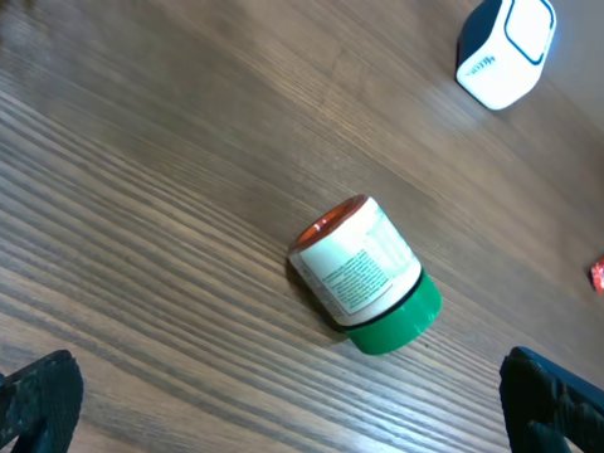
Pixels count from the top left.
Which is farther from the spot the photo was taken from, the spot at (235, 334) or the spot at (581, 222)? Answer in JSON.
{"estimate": "spot at (581, 222)"}

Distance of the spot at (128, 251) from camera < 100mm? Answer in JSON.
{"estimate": false}

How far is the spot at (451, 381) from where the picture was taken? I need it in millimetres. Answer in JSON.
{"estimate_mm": 331}

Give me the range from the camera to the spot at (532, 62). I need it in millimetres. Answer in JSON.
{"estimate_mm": 475}

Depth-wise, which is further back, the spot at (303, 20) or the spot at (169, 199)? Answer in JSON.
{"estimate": "spot at (303, 20)"}

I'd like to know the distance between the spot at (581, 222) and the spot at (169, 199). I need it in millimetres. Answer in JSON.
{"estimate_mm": 571}

